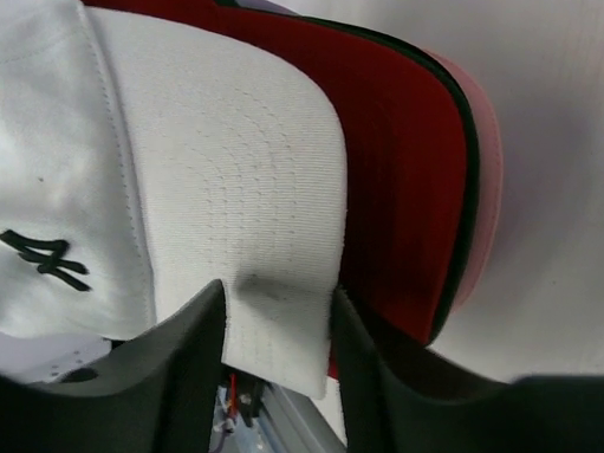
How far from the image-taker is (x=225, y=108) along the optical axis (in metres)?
0.157

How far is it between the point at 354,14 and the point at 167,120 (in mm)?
299

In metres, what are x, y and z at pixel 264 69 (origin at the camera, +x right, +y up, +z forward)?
(-0.013, 0.053, 0.156)

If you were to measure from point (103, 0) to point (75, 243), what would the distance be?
95 mm

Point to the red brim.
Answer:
(397,148)

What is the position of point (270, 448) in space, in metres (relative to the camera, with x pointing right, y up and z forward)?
(-0.034, -0.234, 0.479)

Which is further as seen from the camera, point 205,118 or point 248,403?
point 248,403

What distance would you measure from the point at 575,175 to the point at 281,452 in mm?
378

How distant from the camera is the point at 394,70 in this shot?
175 mm

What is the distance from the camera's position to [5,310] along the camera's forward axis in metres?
0.187

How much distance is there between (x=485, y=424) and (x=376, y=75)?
0.154 metres

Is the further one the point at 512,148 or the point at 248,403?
the point at 248,403

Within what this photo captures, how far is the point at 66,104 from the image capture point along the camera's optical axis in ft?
0.516

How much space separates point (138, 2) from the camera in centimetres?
17.7

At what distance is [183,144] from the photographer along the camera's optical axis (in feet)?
0.526

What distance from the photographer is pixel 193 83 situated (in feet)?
0.515

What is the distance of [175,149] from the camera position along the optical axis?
162mm
